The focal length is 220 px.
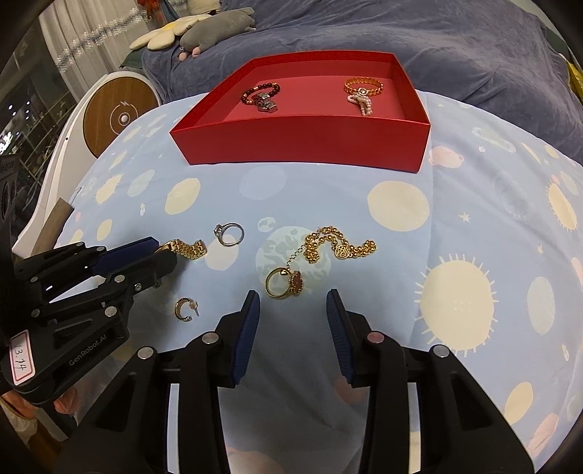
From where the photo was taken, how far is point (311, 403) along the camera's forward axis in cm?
9.9

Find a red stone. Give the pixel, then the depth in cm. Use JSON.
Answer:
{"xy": [286, 283], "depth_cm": 14.0}

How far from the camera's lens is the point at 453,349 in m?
0.10

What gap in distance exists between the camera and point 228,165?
21.3 cm

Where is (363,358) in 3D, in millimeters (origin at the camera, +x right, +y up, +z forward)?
(26, -44, 69)

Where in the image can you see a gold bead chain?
(337, 247)

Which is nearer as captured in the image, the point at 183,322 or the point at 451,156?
the point at 183,322

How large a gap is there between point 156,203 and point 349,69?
340mm

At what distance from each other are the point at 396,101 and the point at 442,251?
21.4 cm

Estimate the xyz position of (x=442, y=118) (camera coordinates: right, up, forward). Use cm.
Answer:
(18.1, 14.1, 19.6)

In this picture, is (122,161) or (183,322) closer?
(183,322)

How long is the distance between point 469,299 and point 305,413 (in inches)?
4.81

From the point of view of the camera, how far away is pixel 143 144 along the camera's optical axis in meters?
0.31

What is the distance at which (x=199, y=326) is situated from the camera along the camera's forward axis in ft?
0.44

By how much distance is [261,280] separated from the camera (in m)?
0.14

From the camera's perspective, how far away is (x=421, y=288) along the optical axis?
120mm

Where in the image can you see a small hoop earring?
[186, 309]

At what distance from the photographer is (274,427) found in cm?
9.3

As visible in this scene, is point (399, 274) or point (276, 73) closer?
point (399, 274)

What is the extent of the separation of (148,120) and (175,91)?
69.9cm

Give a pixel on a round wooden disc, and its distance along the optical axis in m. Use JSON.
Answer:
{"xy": [118, 117], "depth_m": 0.695}
